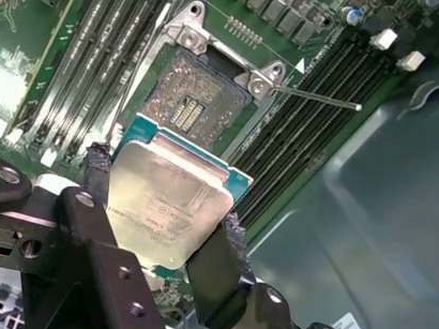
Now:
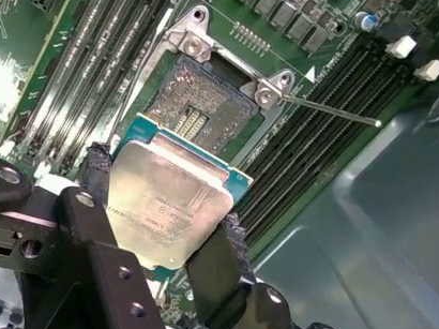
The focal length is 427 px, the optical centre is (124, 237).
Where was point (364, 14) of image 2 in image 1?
[349, 9]
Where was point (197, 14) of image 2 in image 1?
[194, 9]
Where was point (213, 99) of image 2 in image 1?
[209, 89]
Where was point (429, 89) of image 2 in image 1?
[411, 79]
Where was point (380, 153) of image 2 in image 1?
[367, 140]
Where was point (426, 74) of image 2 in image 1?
[407, 64]
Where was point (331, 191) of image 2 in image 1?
[321, 177]
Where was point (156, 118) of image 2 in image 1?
[156, 108]
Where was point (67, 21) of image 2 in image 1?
[73, 16]
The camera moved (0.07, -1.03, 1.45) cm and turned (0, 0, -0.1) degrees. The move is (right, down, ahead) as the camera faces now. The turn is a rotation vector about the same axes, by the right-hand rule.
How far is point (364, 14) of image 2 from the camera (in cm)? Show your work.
Match in image 1: (349, 9)
Lens distortion: too large to triangulate
Estimated depth ≈ 19.8 cm
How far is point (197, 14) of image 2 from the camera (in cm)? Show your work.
Match in image 1: (194, 9)
Lens distortion: small
Corrected for the turn = (194, 9) rotated by (0, 0, 0.1) degrees = (194, 9)
Disparity in y = 9 - 14 = -5 px, too small to triangulate
Estimated depth ≈ 20.5 cm
